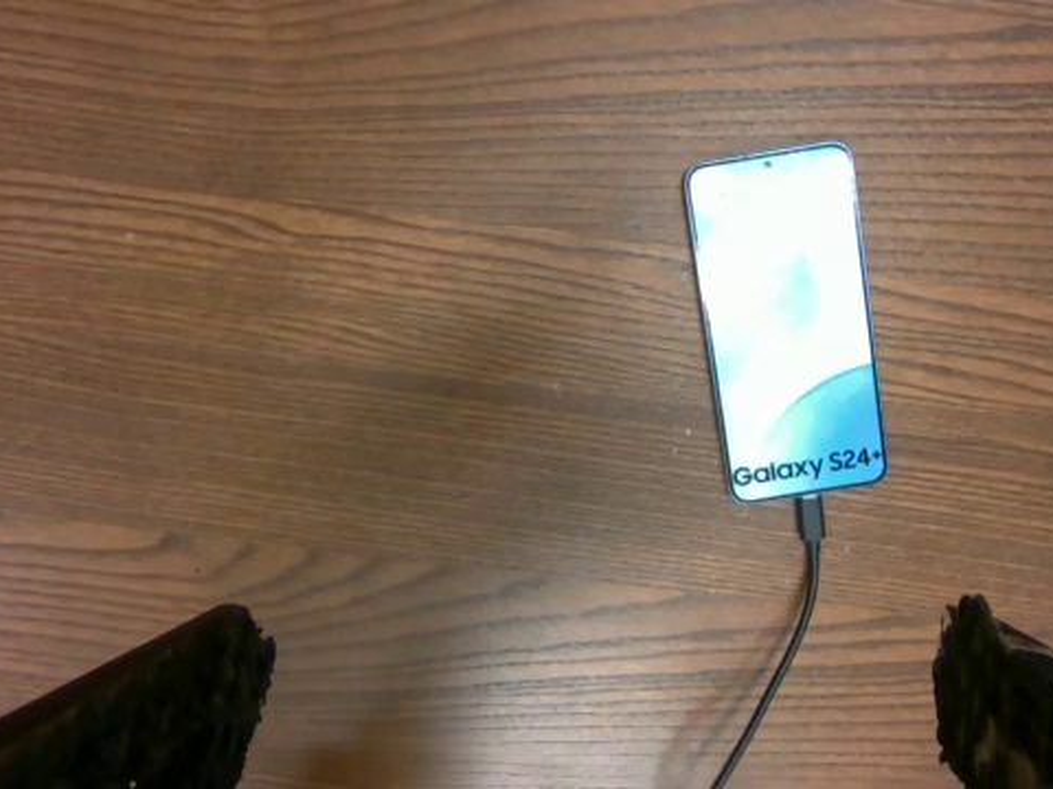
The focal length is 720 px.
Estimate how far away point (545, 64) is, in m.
0.32
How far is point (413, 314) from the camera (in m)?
0.33
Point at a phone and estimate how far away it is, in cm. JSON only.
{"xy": [773, 200], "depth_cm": 31.8}
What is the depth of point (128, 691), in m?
0.07
